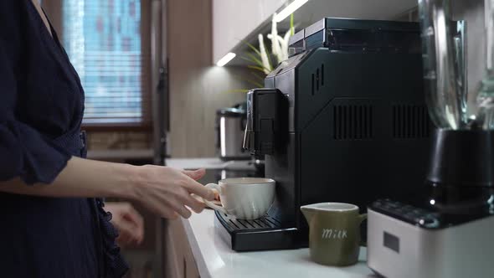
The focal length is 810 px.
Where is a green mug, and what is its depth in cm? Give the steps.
Location: (334, 233)
Opposite edges: (326, 203), (342, 265)
Size in pixels = √((342 − 326)² + (265 − 203)²) = 64 px
True size ≈ 10.0 cm
Depth = focal length × true size / size in pixels = 810 × 10.0 / 64 = 126.6 cm
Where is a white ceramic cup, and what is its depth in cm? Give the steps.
Location: (244, 197)
Opposite edges: (203, 200), (274, 196)
Size in pixels = √((274 − 203)² + (200 − 196)²) = 71 px
True size ≈ 12.1 cm
Depth = focal length × true size / size in pixels = 810 × 12.1 / 71 = 138.0 cm
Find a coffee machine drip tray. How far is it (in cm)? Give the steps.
Location: (254, 233)
Opposite edges: (214, 226), (295, 241)
Size in pixels = √((295 − 214)² + (241 − 226)²) = 82 px
True size ≈ 13.6 cm
Depth = focal length × true size / size in pixels = 810 × 13.6 / 82 = 134.3 cm
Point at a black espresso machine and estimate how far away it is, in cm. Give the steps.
Location: (336, 126)
Opposite edges: (250, 249), (406, 23)
Size in pixels = √((406 − 250)² + (249 − 23)²) = 275 px
True size ≈ 46.8 cm
Depth = focal length × true size / size in pixels = 810 × 46.8 / 275 = 137.8 cm
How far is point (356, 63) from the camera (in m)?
1.376
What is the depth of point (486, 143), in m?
1.120
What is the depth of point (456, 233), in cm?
106.4
